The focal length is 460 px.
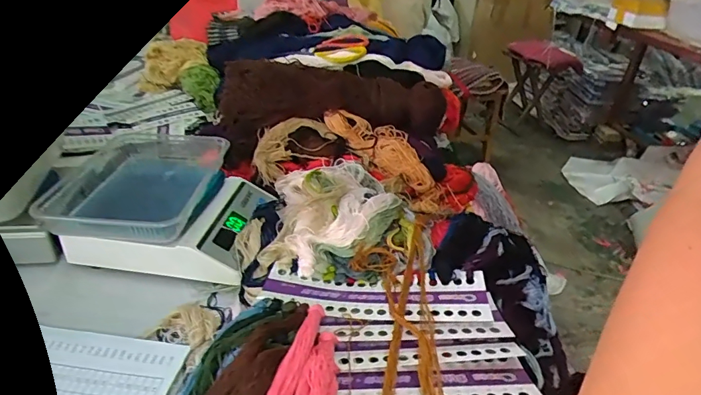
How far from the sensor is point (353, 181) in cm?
70.2

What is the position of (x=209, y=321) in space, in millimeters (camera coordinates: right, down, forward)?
(-158, 138, 518)

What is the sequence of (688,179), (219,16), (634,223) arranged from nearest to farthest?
(688,179) → (219,16) → (634,223)

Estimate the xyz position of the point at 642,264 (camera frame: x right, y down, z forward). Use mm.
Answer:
(166, 38, 263)

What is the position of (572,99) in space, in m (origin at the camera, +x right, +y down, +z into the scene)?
(1.206, -0.535, 2.516)

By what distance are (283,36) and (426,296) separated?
2.235ft

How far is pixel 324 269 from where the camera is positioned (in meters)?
0.539

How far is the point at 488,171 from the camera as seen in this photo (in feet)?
5.414

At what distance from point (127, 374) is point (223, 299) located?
0.452 ft

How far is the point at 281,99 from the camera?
2.466 feet

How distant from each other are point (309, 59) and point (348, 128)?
0.584 ft

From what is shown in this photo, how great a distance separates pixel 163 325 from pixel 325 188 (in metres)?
0.266

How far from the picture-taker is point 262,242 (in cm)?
56.0

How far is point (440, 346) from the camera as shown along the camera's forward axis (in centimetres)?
43.1

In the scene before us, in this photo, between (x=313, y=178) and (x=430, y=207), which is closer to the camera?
(x=313, y=178)

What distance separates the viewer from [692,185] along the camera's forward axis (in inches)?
10.05

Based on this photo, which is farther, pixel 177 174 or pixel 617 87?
pixel 617 87

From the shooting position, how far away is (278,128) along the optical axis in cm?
76.2

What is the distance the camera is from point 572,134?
2476 mm

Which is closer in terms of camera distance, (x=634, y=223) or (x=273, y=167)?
(x=273, y=167)

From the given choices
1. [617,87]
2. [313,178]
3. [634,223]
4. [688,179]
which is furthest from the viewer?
[617,87]

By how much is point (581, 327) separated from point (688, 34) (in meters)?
0.956

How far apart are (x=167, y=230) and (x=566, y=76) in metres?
2.553
